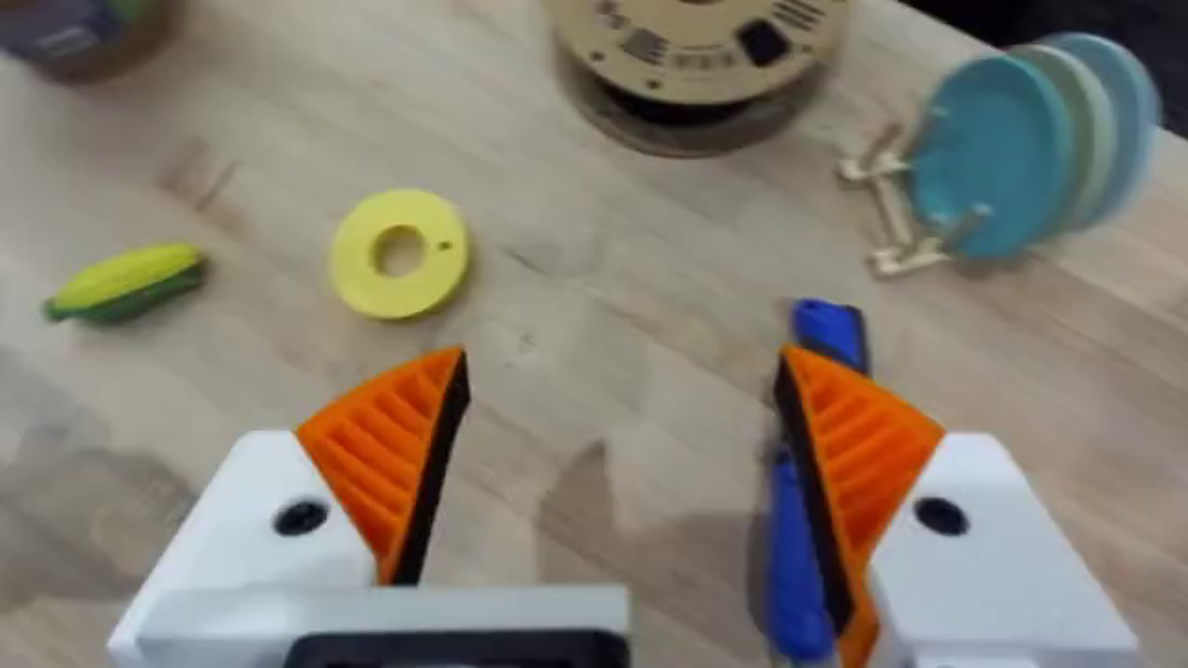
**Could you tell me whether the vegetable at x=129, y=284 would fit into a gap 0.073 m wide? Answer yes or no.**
yes

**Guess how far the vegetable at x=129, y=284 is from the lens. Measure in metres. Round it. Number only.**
0.42

